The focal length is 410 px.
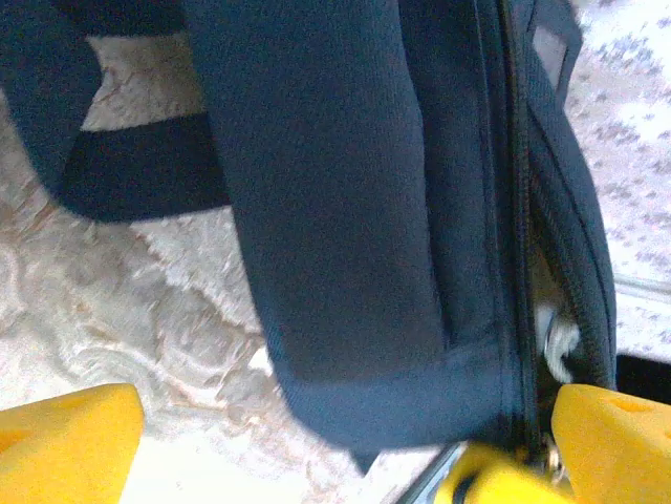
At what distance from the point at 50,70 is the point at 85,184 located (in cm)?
3.7

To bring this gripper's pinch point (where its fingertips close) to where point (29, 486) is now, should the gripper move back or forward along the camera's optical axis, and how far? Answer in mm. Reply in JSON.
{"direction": "back", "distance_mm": 32}

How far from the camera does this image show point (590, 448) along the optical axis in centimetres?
7.8

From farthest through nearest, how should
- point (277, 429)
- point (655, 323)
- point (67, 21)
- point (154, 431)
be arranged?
point (655, 323) > point (277, 429) > point (154, 431) > point (67, 21)

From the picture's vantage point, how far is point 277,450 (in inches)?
10.53

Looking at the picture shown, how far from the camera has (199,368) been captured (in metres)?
0.202

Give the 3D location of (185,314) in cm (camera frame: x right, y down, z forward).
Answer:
(-6.8, 2.9, 18.9)

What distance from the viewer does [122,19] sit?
139 mm

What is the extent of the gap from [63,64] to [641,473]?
6.91 inches

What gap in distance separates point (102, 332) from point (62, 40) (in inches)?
4.04

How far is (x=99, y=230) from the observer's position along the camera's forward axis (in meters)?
0.151

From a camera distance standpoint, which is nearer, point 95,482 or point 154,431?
point 95,482

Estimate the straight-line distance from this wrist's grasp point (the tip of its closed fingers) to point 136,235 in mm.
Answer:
114

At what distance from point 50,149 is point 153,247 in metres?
0.052

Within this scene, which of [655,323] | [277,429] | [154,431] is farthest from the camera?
[655,323]

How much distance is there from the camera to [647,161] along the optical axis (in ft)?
1.711

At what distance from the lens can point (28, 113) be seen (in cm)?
12.3

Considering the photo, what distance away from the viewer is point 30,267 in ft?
0.445

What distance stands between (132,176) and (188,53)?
5.5 cm

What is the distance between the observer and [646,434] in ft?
0.221

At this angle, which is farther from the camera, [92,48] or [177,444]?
[177,444]

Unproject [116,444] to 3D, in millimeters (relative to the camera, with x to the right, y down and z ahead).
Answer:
(-45, 40, 85)

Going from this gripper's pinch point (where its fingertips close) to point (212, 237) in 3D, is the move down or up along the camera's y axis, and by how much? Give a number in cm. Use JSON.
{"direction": "up", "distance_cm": 4.1}

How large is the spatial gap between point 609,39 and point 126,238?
1.615 feet

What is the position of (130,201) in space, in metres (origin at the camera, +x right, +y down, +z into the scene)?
(-0.077, -0.019, 0.155)

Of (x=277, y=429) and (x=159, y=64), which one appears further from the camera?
(x=277, y=429)

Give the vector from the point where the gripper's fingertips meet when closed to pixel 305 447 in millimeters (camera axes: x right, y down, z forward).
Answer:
(-22, 105, 200)
